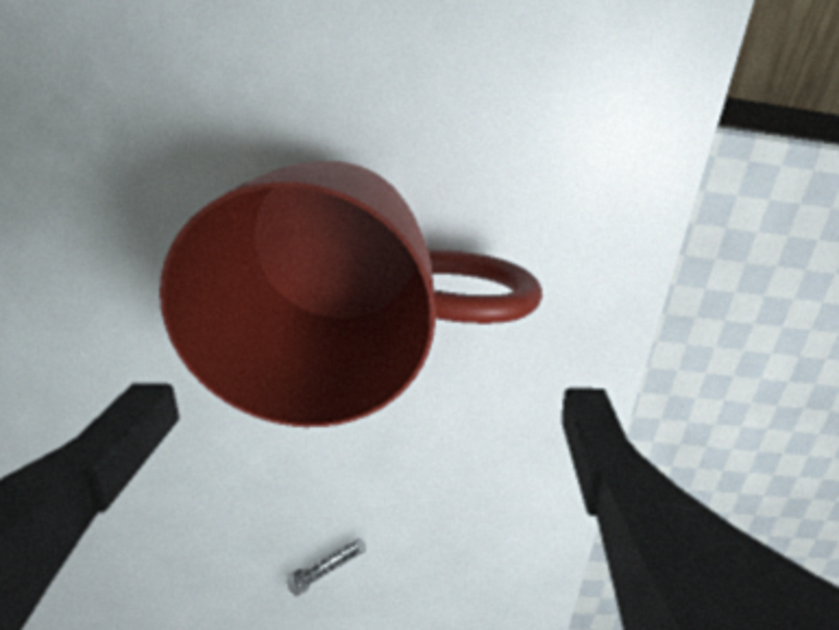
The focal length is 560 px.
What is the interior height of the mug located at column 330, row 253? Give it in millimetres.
68 millimeters

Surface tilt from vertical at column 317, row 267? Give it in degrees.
90°

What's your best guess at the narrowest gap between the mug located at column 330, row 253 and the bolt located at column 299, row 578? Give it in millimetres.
128 millimeters

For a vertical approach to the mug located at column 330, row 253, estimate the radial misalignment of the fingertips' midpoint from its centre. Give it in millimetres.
30 millimeters

